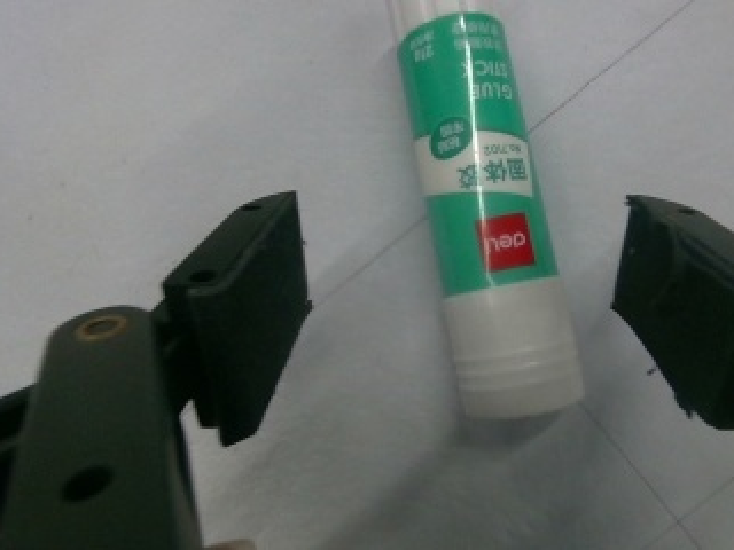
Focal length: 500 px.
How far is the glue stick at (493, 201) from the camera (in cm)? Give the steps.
True size ≈ 2.3 cm
Opposite edges: (430, 213), (540, 193)
Size in the image = sqrt((540 - 430)^2 + (213 - 193)^2) = 112 px
Depth = focal length * true size / size in the image = 500 * 2.3 / 112 = 10.3 cm
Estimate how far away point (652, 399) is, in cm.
11.4
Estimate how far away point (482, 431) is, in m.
0.12
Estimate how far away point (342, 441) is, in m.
0.12
